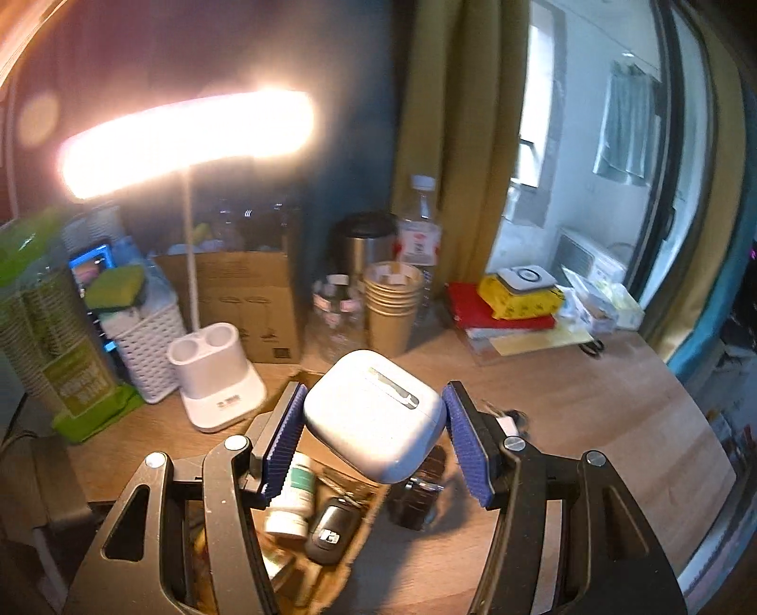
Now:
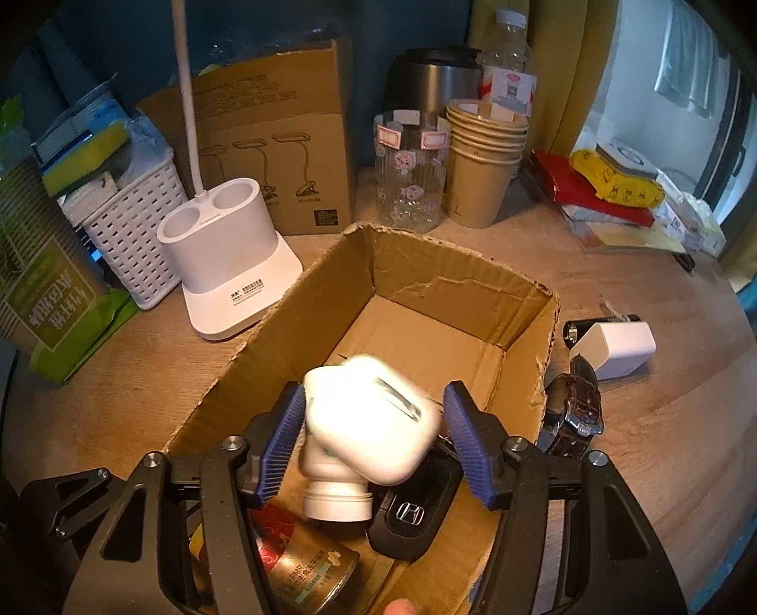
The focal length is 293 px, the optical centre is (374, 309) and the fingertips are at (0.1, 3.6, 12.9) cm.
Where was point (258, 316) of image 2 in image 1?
[237, 419]
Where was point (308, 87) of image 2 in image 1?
[268, 271]
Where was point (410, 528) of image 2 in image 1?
[330, 545]
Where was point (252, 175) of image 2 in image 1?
[232, 321]
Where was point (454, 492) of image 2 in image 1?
[358, 526]
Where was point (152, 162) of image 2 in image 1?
[163, 302]
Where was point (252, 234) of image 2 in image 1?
[232, 364]
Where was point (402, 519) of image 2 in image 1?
[325, 539]
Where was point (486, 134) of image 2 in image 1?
[388, 297]
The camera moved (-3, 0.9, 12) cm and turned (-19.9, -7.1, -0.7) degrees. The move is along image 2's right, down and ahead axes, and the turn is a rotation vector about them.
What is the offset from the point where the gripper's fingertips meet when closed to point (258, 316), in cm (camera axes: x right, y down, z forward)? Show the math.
Match in image 1: (237, 419)
Lens distortion: too large to triangulate
Depth ≈ 20.7 cm
Right of the camera ≈ -8.7 cm
Down from the camera ≈ 0.5 cm
Offset = (right, down, depth) - fingertips = (-8.7, 0.5, 20.7) - (0.1, 3.6, 12.9) = (-8.8, -3.1, 7.8) cm
Between the fingers? no
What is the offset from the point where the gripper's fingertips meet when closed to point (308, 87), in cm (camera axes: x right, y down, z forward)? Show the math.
Match in image 1: (268, 271)
Lens distortion: too large to triangulate
Depth ≈ 14.8 cm
Right of the camera ≈ -4.4 cm
Down from the camera ≈ -14.6 cm
Offset = (right, down, depth) - fingertips = (-4.4, -14.6, 14.8) - (0.1, 3.6, 12.9) = (-4.5, -18.2, 1.9) cm
Between the fingers? no
